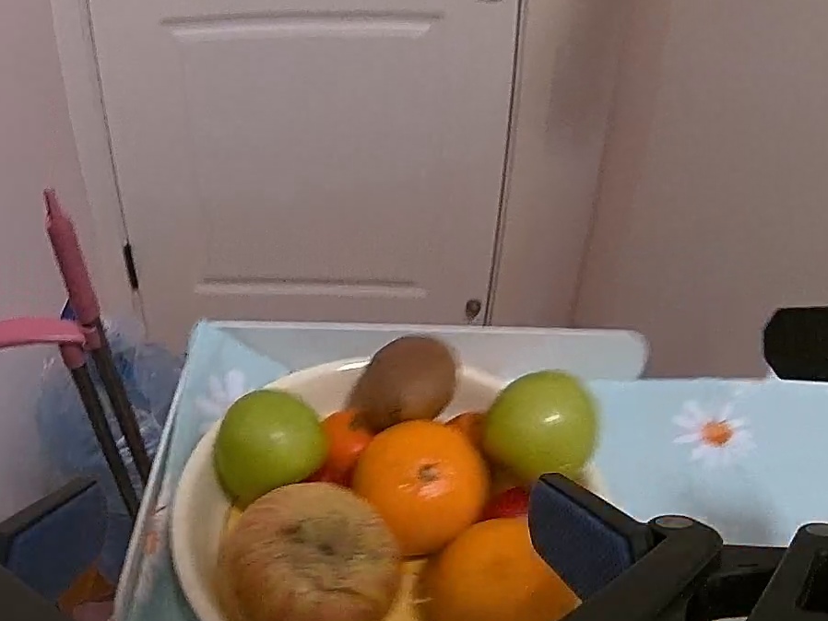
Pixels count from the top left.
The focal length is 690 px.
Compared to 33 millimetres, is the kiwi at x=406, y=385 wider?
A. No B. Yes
B
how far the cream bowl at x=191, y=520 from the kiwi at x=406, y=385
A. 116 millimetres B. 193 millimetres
A
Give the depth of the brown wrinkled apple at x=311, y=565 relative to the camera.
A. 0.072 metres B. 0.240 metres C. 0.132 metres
B
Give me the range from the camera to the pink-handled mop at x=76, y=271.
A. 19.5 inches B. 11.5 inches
A
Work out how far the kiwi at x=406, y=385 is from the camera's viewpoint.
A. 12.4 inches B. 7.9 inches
A
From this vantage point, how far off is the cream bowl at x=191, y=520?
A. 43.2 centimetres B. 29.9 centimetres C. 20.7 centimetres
B
